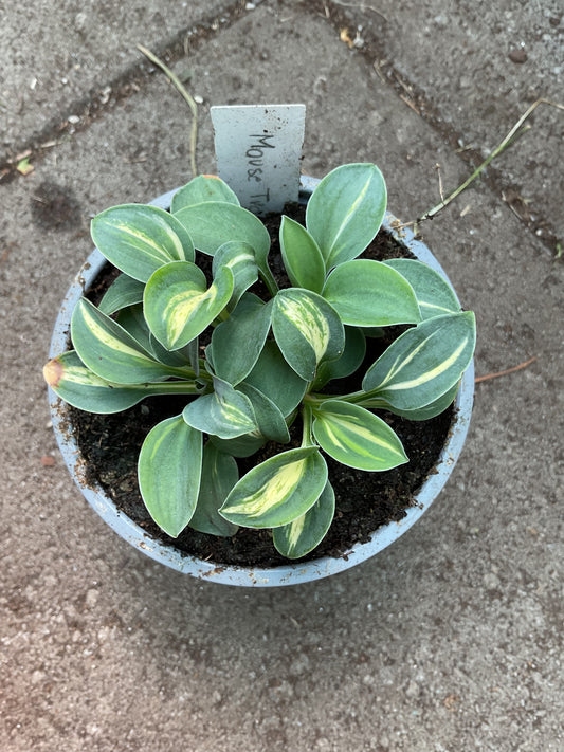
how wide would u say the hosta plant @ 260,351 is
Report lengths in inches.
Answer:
approximately 6.4 in
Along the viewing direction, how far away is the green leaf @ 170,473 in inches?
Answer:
approximately 14.7 in
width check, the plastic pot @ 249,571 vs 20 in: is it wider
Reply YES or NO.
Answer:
NO
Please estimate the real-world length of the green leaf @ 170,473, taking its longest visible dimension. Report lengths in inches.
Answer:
approximately 1.7 in
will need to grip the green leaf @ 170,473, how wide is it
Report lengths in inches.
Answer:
approximately 0.9 in
